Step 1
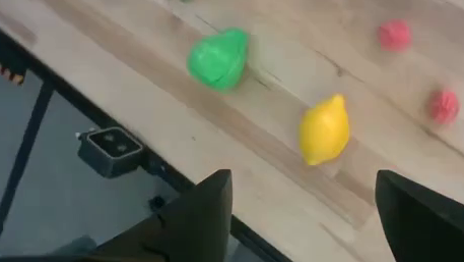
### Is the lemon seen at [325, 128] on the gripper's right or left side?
Right.

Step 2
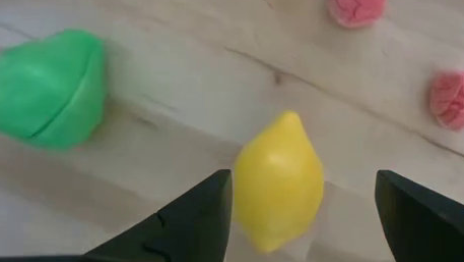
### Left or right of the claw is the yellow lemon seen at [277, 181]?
Left.

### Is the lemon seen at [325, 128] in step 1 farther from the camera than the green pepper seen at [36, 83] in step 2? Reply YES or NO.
YES.

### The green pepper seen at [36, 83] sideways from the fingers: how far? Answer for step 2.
Left by 11.6 cm.

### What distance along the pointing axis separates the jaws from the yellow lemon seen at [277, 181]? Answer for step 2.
2.7 cm.

